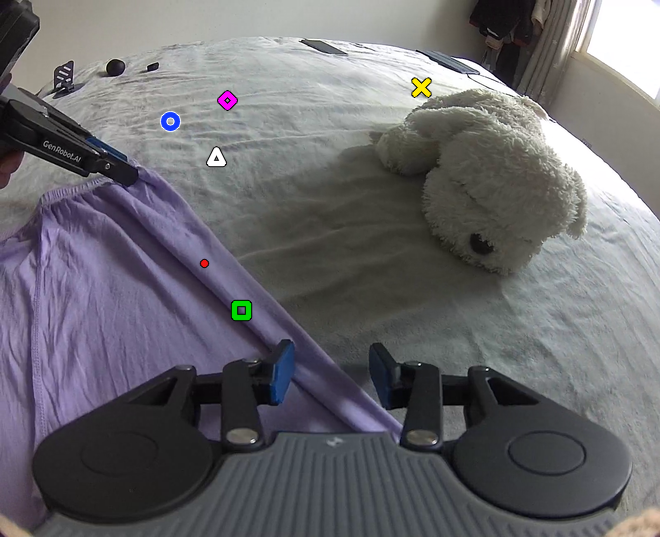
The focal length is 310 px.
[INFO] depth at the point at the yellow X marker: 59.7cm
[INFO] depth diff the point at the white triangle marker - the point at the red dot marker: 8.7cm
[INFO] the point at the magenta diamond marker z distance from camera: 37.0cm
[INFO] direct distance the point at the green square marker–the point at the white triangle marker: 18.1cm
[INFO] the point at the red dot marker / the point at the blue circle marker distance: 25.9cm
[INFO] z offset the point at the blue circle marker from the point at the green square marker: 14.7cm
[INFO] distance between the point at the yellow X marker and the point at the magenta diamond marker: 46.1cm
